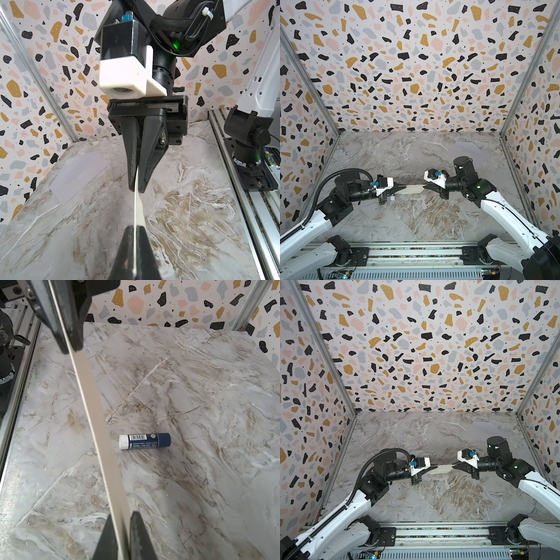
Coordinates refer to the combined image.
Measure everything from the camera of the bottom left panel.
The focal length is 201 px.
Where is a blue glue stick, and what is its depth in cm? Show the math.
Pixel: (144, 440)
Edge pixels: (118, 442), (171, 440)
Span in the image = sqrt((171 - 118)^2 + (442 - 440)^2) = 53 px
Real span: about 10.1 cm
Distance = focal length * real span / span in the image = 201 * 10.1 / 53 = 38.3 cm
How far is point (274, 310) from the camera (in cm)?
64.6
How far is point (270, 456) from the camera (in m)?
0.417
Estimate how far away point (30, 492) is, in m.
0.316
